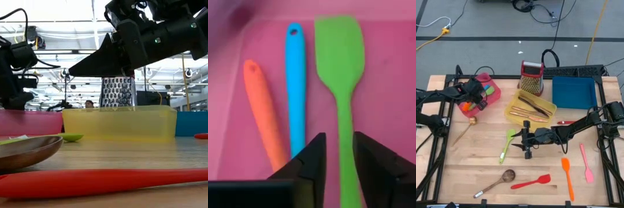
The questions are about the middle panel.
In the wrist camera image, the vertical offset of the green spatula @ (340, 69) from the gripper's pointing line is 3 centimeters up.
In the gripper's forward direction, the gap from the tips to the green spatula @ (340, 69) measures 5 centimeters.
